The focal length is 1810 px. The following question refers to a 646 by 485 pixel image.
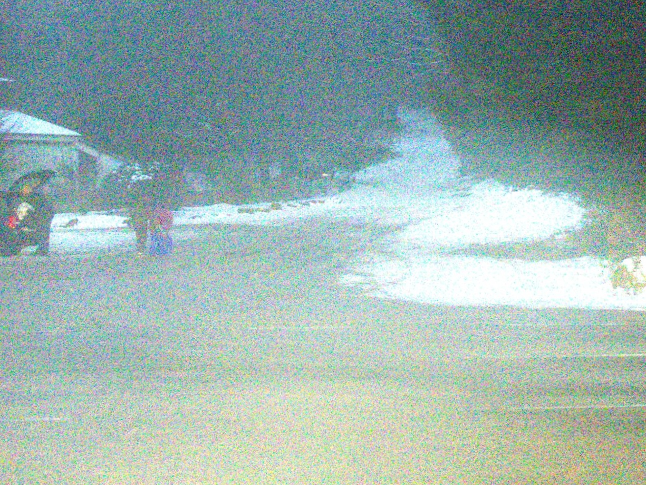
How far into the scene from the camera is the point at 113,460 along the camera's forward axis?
9.92 metres

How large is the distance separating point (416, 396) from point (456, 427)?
5.17 feet

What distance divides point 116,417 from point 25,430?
2.70 ft

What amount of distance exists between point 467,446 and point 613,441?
1006mm

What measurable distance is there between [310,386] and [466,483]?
445 centimetres

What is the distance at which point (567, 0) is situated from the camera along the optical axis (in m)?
38.9

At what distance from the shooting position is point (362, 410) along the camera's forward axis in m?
12.1

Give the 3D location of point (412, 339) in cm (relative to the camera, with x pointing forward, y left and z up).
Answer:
(1767, -87, -94)

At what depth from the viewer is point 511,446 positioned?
1032 centimetres

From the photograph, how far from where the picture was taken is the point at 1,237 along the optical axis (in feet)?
130

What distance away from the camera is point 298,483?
9.14m

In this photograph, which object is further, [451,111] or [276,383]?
[451,111]

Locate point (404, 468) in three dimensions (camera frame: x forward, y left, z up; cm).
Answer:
(941, -42, -117)

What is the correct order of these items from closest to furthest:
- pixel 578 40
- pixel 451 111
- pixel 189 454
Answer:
pixel 189 454
pixel 578 40
pixel 451 111

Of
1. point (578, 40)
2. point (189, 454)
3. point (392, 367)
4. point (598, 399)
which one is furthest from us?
point (578, 40)

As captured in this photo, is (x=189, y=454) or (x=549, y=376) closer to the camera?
(x=189, y=454)

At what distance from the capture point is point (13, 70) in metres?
49.4

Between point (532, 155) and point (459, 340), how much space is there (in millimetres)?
23686

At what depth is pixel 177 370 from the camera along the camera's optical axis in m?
14.2

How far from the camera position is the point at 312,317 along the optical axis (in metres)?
20.2

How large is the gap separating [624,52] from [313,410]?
2974 cm

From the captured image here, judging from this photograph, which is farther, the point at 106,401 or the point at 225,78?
the point at 225,78

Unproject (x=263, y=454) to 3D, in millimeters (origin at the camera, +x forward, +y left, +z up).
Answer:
(10063, 332, -1171)
